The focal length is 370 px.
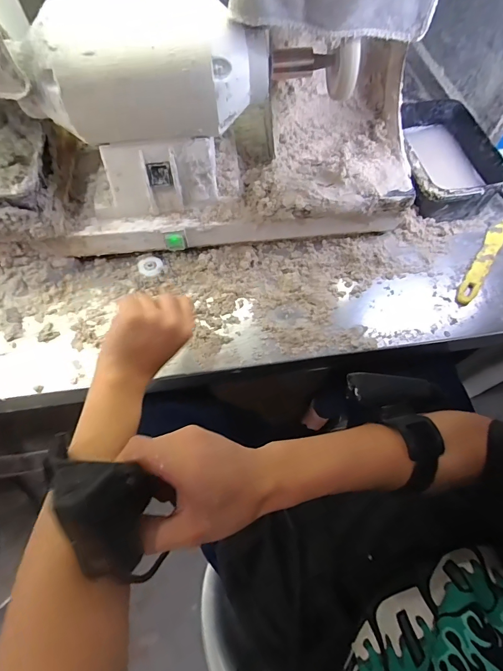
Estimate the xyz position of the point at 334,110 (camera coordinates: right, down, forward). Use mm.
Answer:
(120, -328, 533)

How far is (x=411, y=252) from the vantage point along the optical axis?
53.0 cm

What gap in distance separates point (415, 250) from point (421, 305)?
89 millimetres

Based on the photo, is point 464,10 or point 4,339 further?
point 464,10

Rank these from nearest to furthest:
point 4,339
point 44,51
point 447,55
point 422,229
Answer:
point 44,51 < point 4,339 < point 422,229 < point 447,55

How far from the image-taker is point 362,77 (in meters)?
0.513

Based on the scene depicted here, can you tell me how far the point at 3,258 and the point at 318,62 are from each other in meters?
0.450

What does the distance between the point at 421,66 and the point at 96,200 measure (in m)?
0.678

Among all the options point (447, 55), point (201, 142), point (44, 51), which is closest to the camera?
point (44, 51)

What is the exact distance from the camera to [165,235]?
47.9 centimetres

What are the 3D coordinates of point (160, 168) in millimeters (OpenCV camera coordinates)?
(-106, -195, 434)

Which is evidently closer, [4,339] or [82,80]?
[82,80]

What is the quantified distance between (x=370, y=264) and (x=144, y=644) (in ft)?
3.732

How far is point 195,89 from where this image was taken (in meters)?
0.360

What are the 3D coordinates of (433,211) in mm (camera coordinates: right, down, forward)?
(257, -176, 518)

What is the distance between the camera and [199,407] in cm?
63.0

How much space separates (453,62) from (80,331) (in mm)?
774

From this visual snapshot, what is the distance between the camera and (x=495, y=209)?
1.868 feet

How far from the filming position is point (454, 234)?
548 mm

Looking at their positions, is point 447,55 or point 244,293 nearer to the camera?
point 244,293

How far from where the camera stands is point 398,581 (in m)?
0.367

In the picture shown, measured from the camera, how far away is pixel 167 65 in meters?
0.343

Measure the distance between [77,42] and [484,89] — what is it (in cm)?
60.4
